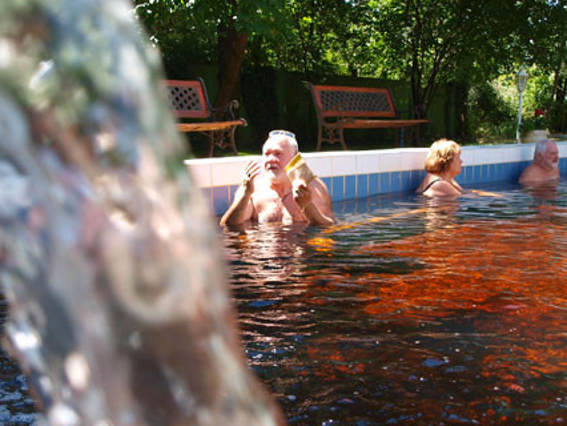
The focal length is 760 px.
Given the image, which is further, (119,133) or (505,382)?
(505,382)

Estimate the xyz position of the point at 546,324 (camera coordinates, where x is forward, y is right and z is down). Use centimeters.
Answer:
(420, 147, 62)

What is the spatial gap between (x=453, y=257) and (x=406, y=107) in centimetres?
1473

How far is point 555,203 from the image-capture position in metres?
9.95

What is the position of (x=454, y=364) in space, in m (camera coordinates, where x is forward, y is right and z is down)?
(3.55, 0.81, 0.71)

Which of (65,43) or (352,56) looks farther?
(352,56)

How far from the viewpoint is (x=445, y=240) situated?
7017 mm

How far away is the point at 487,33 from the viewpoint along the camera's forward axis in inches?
707

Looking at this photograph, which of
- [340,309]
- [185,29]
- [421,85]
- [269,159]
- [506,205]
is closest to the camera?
[340,309]

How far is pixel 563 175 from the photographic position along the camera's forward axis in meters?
14.4

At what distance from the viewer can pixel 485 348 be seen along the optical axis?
12.4 feet

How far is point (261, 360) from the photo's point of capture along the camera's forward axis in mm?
3644

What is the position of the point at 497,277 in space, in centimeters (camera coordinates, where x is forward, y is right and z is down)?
(541, 153, 46)

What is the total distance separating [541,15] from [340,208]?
10342 millimetres

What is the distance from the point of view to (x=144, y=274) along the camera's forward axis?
81cm

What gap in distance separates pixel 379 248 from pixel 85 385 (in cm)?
586

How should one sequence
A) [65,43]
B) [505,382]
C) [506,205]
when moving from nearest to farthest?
[65,43] < [505,382] < [506,205]

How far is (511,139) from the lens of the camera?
2162cm

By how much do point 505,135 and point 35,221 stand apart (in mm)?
23091

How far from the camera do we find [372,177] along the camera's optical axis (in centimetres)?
1063

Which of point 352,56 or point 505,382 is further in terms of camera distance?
point 352,56

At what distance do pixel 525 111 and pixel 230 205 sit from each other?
1874 cm

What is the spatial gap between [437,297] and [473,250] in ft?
5.82
